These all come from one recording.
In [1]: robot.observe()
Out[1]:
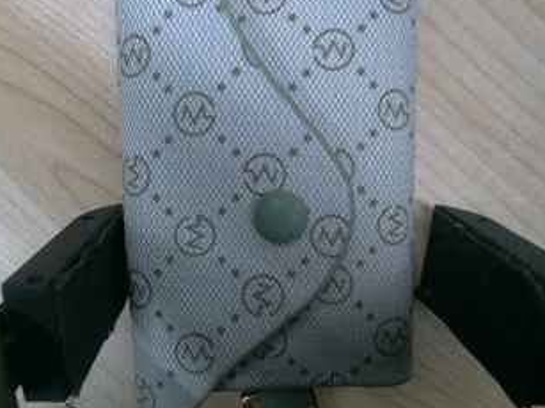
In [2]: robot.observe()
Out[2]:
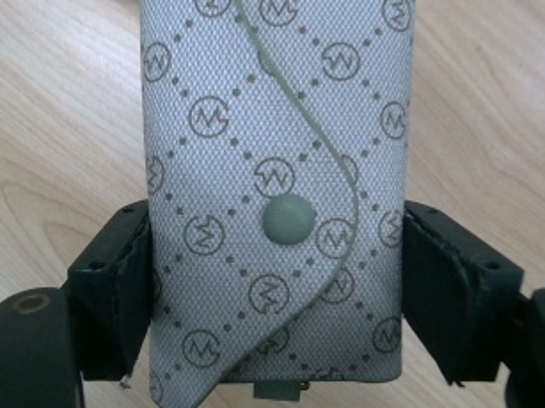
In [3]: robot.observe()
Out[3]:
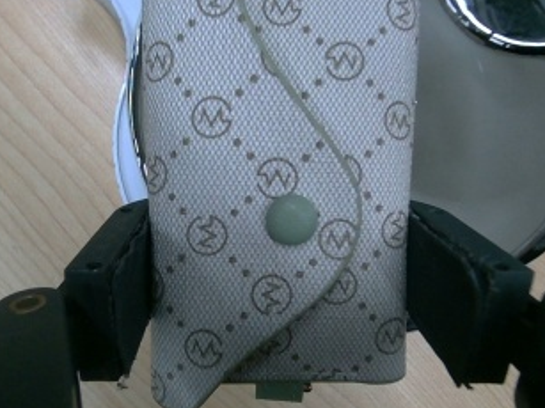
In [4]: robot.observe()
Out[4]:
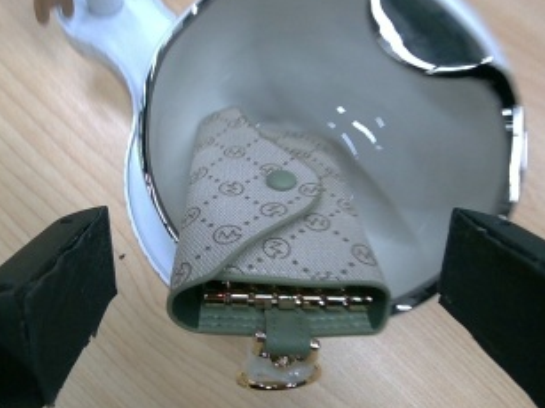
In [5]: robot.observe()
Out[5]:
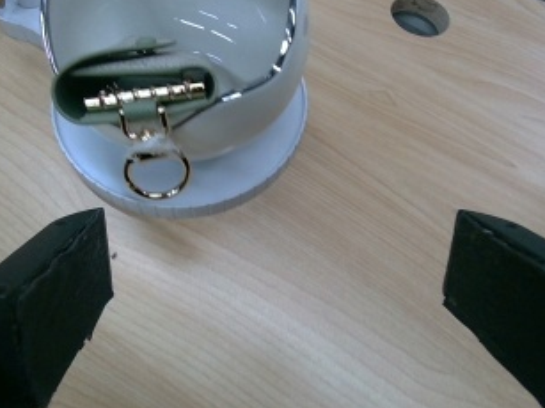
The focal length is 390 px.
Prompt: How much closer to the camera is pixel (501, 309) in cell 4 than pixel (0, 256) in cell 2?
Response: 9.0 cm.

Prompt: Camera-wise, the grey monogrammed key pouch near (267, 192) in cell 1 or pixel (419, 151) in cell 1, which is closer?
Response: The grey monogrammed key pouch near (267, 192) in cell 1.

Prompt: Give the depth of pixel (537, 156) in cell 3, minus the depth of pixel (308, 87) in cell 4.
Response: -6.1 cm.

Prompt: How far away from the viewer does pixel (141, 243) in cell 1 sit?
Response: About 7.8 cm.

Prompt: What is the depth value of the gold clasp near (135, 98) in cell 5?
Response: About 14.7 cm.

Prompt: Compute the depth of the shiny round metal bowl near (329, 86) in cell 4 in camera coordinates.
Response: About 17.0 cm.

